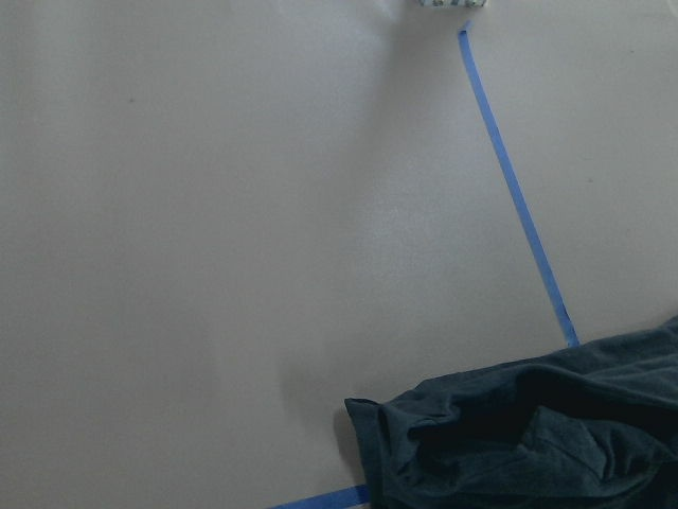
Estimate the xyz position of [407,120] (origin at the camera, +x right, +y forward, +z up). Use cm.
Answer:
(5.4, 39.4, 10.9)

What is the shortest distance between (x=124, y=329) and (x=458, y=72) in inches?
13.07

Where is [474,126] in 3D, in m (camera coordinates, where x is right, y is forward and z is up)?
(0.111, 0.405, 0.107)

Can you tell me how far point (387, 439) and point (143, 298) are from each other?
0.558ft

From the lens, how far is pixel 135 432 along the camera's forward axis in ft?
0.906

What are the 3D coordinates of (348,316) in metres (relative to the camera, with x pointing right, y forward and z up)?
(0.006, 0.325, -0.039)

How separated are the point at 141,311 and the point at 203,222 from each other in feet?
0.230

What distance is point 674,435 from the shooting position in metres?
0.317

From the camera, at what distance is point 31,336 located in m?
0.284

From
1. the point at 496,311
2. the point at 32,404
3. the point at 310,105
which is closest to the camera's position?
the point at 32,404

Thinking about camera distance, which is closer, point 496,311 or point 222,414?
point 222,414

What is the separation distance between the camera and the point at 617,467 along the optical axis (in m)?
0.307

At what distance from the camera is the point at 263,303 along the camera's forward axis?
31.7cm

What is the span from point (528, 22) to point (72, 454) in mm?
501

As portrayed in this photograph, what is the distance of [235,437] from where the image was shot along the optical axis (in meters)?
0.285

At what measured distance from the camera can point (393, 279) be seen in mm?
341

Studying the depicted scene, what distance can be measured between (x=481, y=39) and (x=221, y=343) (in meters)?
0.348

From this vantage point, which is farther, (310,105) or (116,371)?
(310,105)

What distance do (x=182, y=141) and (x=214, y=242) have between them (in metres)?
0.081

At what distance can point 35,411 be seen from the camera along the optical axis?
0.886 ft

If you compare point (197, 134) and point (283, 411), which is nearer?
point (283, 411)

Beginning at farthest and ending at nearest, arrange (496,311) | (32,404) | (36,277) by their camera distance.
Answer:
(496,311) → (36,277) → (32,404)

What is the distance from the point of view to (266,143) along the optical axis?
1.186ft
